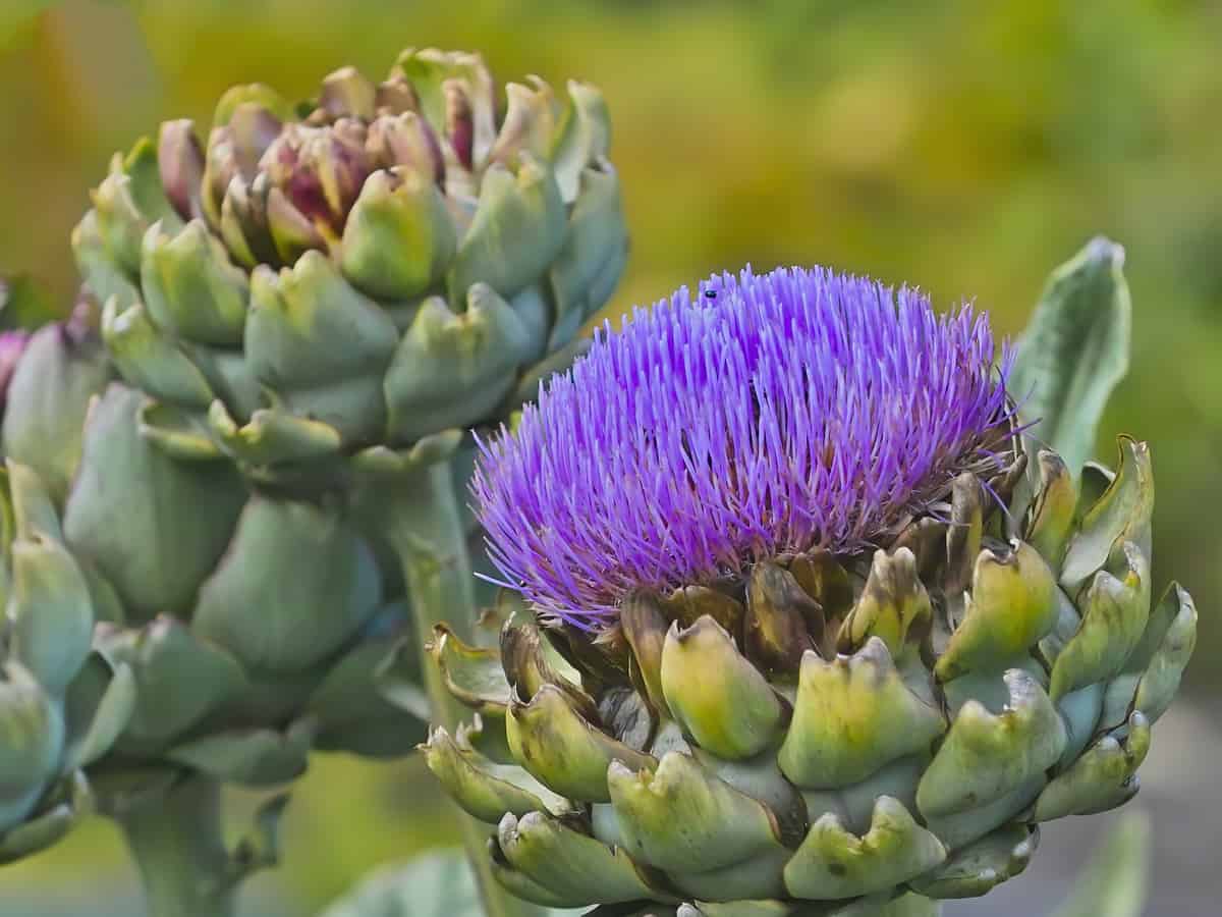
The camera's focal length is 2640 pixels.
Query: Does the green leaf near (1074, 351) fit in 0.9 cm of space side to side? True or false?
Result: false
Query: how long the purple thistle bloom near (739, 436) is? In centimetres, please.
Result: 9 cm
Query: Length of the globe artichoke near (356, 259)? In centimetres, please.
Result: 10 cm
